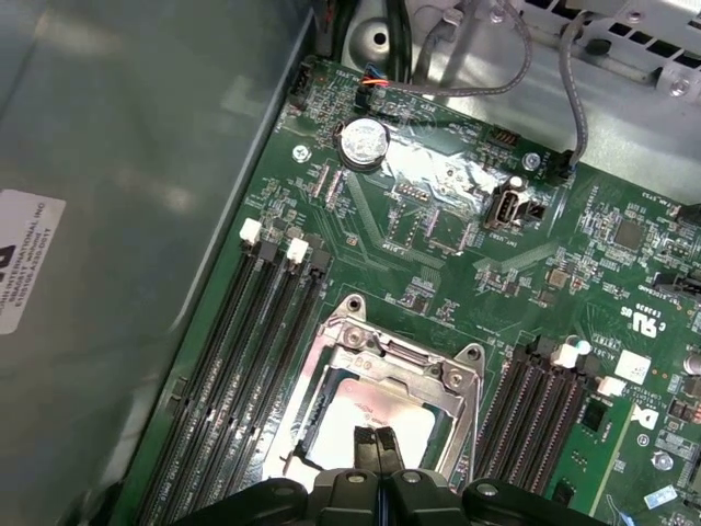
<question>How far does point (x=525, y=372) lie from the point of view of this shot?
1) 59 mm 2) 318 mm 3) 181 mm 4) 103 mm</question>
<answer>3</answer>
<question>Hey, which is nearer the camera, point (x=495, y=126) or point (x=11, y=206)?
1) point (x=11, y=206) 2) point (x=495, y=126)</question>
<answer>1</answer>
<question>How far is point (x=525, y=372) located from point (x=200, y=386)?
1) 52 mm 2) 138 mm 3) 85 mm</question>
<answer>2</answer>
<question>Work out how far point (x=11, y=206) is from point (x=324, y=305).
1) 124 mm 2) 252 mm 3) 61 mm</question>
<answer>1</answer>
